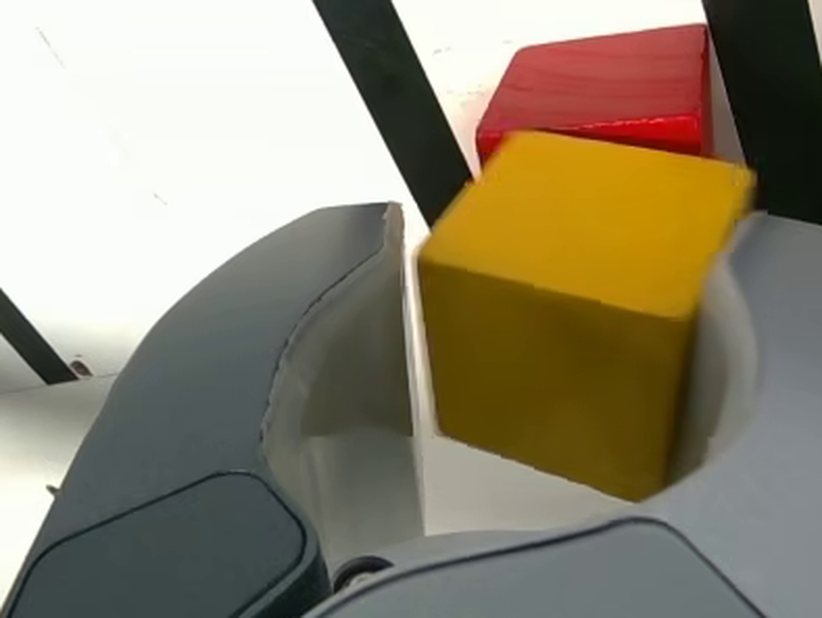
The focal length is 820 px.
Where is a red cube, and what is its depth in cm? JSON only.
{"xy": [635, 88], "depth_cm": 14.8}
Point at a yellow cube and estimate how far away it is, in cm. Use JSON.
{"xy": [564, 266], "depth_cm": 10.6}
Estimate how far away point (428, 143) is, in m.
0.201
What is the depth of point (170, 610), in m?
0.064
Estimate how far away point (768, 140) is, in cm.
17.5
